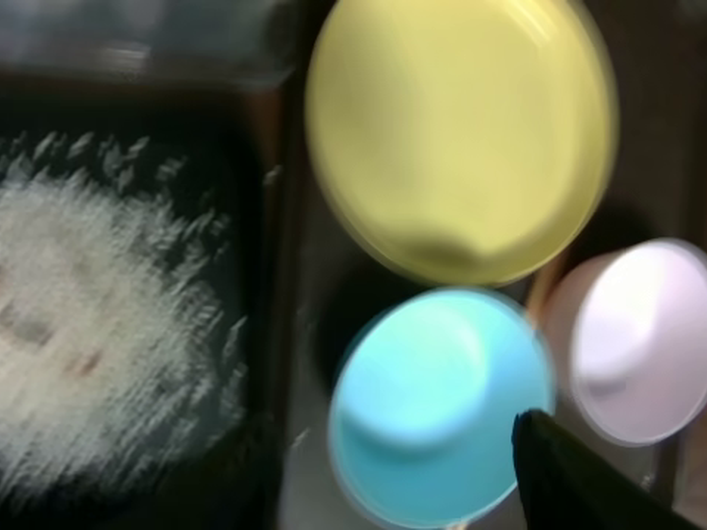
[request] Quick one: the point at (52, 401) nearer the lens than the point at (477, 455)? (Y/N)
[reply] Y
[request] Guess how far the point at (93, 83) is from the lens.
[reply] 226 millimeters
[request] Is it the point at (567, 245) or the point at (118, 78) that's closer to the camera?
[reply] the point at (118, 78)
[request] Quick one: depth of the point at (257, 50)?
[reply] 242 millimeters
